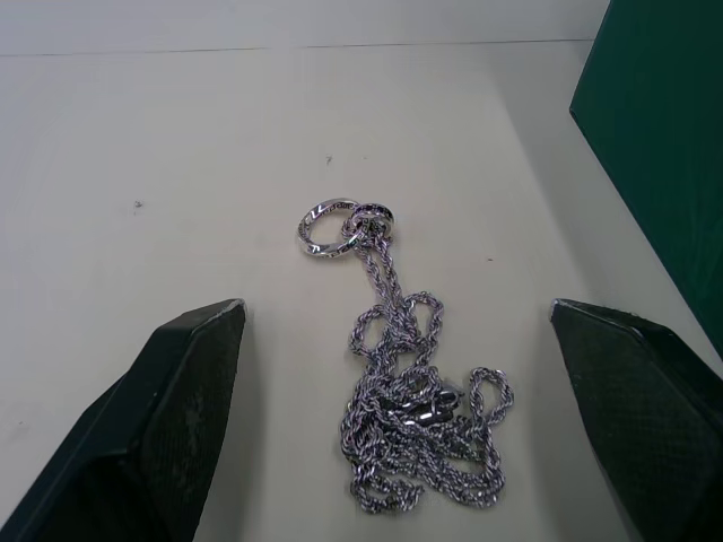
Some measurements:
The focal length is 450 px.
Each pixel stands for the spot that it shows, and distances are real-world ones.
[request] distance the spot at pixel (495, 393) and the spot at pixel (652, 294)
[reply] 5 cm
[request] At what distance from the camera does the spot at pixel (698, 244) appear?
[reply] 10 cm
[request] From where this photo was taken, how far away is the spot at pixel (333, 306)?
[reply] 11 cm
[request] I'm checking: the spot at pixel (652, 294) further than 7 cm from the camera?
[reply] Yes
